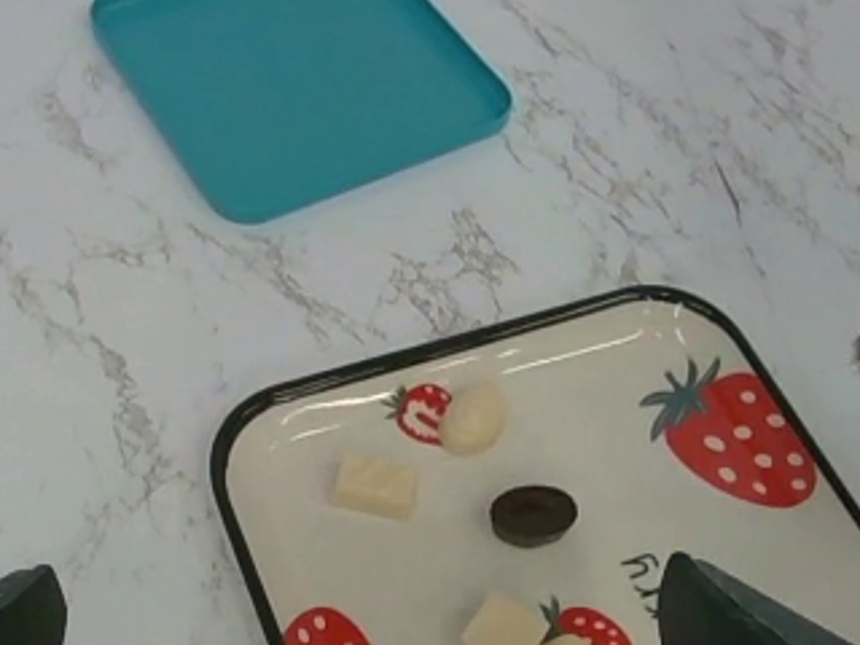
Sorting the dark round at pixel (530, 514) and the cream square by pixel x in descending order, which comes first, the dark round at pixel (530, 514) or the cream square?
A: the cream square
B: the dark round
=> B
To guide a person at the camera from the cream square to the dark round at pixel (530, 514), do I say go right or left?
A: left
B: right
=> B
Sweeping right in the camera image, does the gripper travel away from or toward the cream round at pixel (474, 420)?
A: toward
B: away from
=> A
